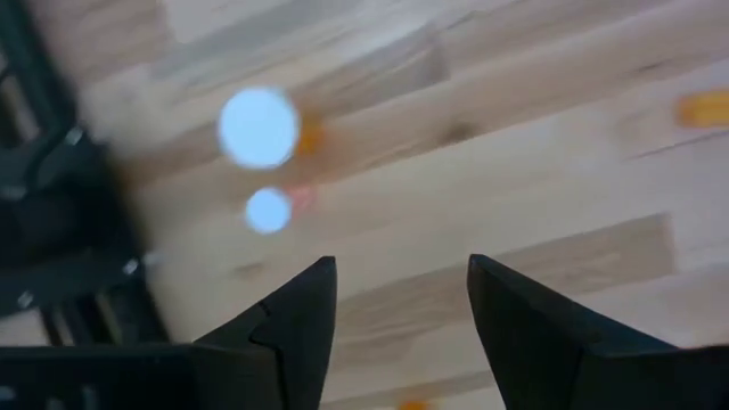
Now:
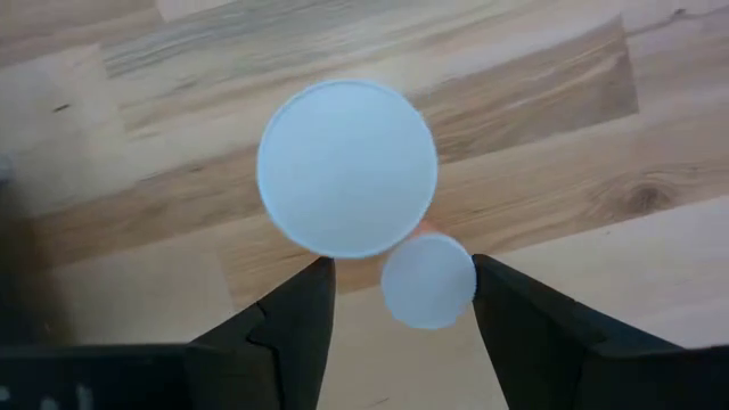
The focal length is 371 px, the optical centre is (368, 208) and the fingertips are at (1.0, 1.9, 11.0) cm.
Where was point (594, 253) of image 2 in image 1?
[429, 166]
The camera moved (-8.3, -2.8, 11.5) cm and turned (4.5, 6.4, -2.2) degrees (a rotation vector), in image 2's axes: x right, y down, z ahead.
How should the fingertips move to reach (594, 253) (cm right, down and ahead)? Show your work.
Match in image 1: (429, 166)
Lens distortion: small
With the camera's turn undone = (429, 166) rotated by (-4.5, -6.4, 2.2) degrees = (388, 197)
Parallax in x = 388 - 594 = -206 px
Pixels from centre = 388 - 368 = 20 px
Depth = (focal length * move right - pixels from centre * move ahead) / parallax = (371 * (-8.3) - 20 * 11.5) / (-206) = (-3079.3 - 230) / (-206) = -3309.3 / (-206) = 16.1 cm
Right of the camera = (x - centre x) * depth / focal length = (594 - 368) * 16.1 / 371 = 9.8 cm
Down from the camera = (y - centre y) * depth / focal length = (253 - 208) * 16.1 / 371 = 2.0 cm
Offset = (right, down, depth) - fingertips = (9.8, 2.0, 16.1) - (1.0, 1.9, 11.0) = (8.8, 0.1, 5.1) cm
Between the fingers? no
